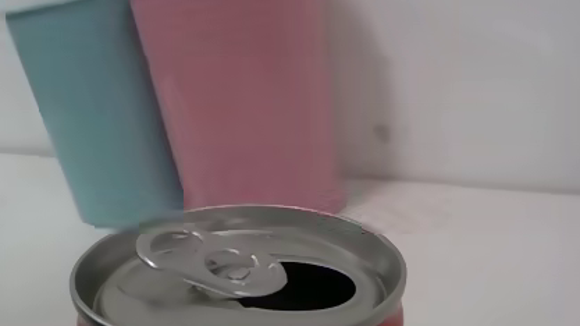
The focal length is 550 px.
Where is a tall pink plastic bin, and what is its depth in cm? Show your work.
Location: (242, 87)
Edges: (158, 99), (327, 80)
Span in pixels = √((327 − 158)² + (99 − 80)²) = 170 px
True span ≈ 14.2 cm
Depth = focal length × true span ÷ span in pixels = 550 × 14.2 ÷ 170 = 45.9 cm
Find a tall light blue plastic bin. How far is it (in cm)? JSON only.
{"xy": [91, 77], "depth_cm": 49.8}
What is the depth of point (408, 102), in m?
0.510
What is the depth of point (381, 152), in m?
0.549
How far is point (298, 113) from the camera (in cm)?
44.0
